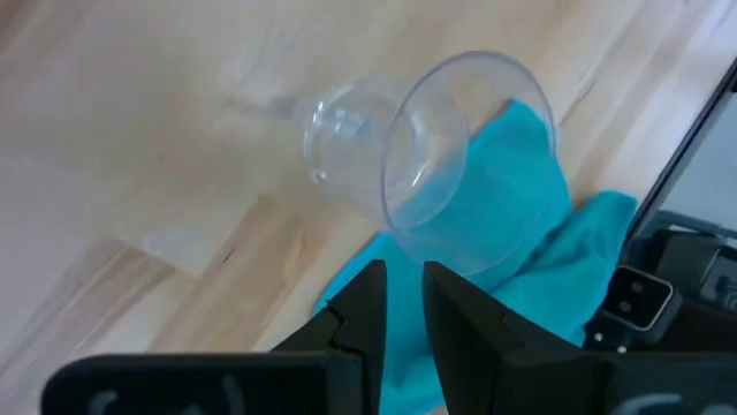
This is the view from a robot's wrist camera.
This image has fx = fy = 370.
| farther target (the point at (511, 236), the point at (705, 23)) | The point at (705, 23) |
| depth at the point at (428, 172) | 21 cm |
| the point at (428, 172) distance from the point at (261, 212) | 9 cm |
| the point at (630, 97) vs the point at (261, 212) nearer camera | The point at (261, 212) |
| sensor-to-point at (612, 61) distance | 26 cm |
